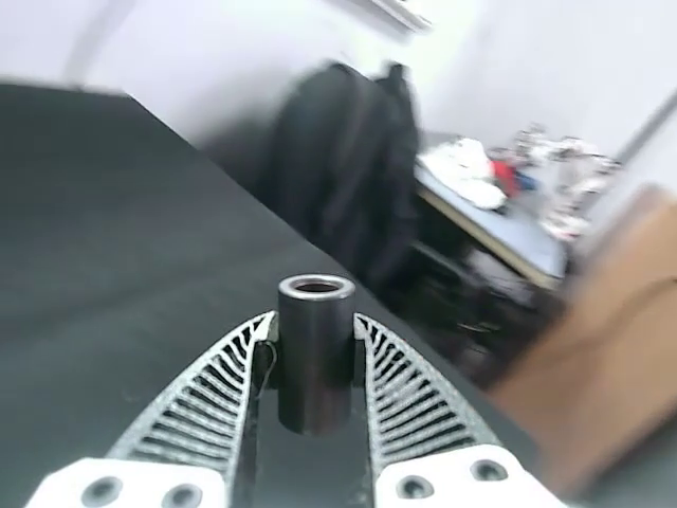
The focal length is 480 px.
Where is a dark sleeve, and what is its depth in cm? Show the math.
Location: (314, 355)
Edge pixels: (312, 435), (318, 274)
Apparent span = sqrt((318 - 312)^2 + (435 - 274)^2) = 161 px
Actual span ≈ 4.3 cm
Distance from the camera = focal length * actual span / apparent span = 480 * 4.3 / 161 = 12.8 cm
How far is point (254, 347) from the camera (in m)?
0.120
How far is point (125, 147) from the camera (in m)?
0.446
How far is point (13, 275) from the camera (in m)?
0.272
